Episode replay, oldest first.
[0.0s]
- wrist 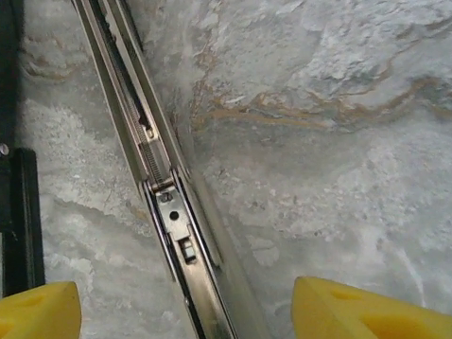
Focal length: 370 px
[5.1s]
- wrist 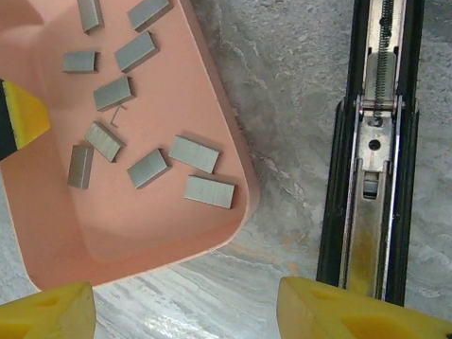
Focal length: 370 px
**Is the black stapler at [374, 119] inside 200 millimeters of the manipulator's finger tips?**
yes

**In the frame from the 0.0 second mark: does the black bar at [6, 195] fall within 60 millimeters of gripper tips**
no

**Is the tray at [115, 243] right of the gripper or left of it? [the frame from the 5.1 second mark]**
left

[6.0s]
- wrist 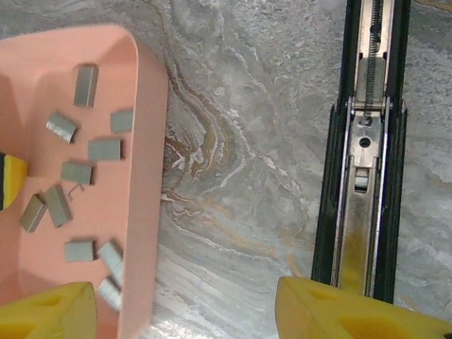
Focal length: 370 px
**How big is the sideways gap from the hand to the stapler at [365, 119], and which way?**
right: 74 millimeters

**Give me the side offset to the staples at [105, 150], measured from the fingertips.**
left: 49 millimeters

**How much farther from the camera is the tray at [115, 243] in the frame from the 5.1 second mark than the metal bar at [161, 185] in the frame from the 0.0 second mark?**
56 millimeters

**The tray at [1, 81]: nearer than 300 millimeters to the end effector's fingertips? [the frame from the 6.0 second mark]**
yes

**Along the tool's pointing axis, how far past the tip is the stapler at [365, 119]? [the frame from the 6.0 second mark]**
72 millimeters

